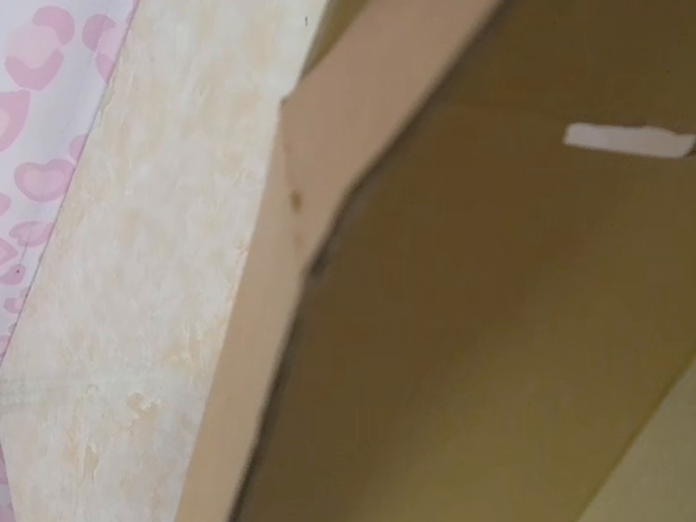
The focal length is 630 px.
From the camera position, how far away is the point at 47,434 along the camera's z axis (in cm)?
60.9

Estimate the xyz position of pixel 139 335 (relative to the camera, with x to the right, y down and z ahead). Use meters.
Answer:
(-0.161, 0.054, 0.466)

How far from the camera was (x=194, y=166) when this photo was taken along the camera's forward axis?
416 mm

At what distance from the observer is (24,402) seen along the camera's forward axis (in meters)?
0.668

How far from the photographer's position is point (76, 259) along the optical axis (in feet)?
1.820

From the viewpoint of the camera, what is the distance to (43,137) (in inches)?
21.97

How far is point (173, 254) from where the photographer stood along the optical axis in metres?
0.431

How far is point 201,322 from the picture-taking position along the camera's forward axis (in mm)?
406

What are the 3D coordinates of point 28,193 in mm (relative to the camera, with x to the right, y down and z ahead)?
(-326, -66, 599)

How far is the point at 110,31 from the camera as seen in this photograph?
0.511m

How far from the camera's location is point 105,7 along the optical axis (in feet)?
1.641
